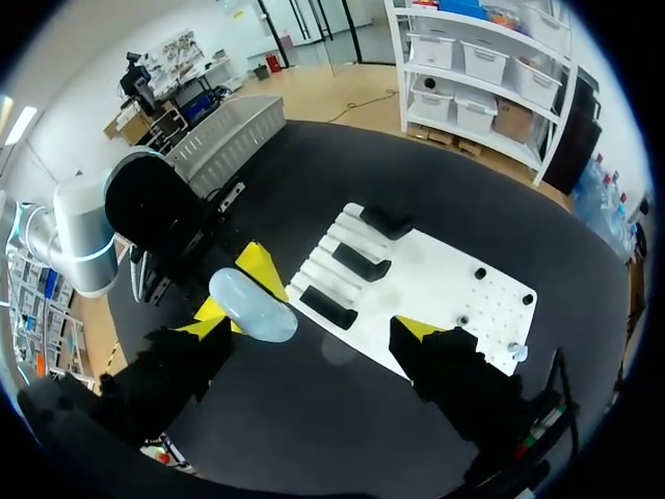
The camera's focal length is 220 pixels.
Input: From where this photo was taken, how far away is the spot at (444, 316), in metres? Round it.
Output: ~0.20 metres
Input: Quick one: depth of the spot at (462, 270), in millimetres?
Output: ~214 millimetres
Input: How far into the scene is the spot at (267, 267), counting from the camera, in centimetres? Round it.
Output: ~14 centimetres
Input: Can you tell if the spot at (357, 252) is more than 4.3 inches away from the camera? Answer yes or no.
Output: yes
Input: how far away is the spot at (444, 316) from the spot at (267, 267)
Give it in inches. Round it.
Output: ~7 inches
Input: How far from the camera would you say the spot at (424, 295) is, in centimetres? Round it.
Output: ~22 centimetres
